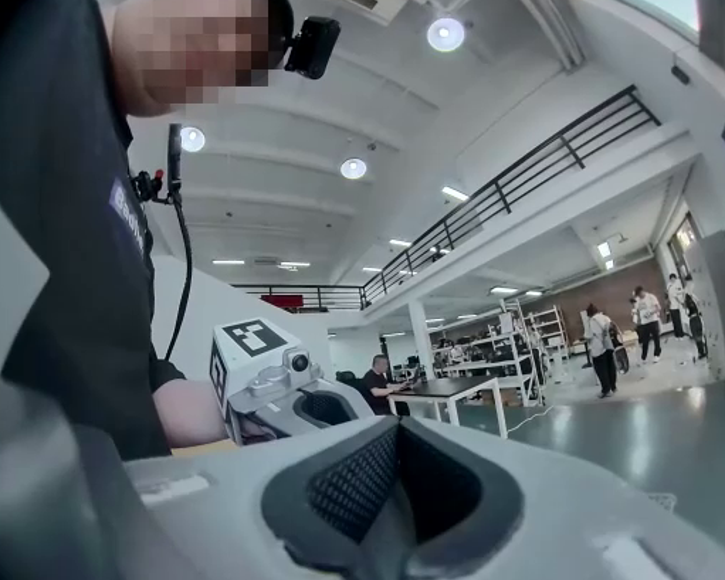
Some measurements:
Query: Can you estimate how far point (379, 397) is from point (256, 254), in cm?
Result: approx. 705.8 cm
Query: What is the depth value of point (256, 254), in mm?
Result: approx. 7601 mm
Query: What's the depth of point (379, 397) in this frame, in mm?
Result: approx. 2468 mm
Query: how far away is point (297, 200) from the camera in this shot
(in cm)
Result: approx. 590.7 cm
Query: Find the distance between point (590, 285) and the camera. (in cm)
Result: approx. 417.4 cm
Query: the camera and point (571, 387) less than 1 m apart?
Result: no
